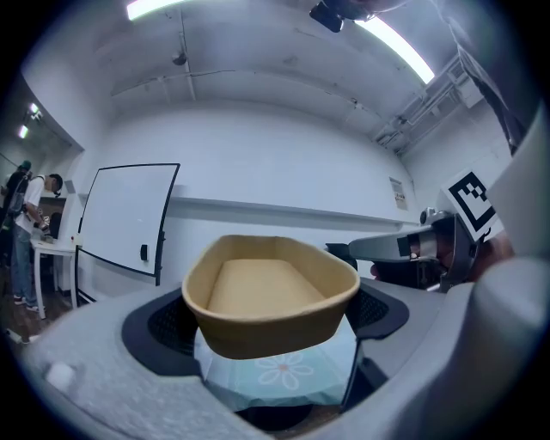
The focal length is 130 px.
Please report the distance between the lens and the surface at (374,180). Report lengths in feet. Digits only.

5.4

How far from the camera would you say the surface at (275,223) is in feet? Digits only.

4.2

Depth reading at the surface at (198,107) in feet? Digits only.

4.3

What's the distance from my viewpoint to the surface at (187,126) in feet? Digits only.

4.0

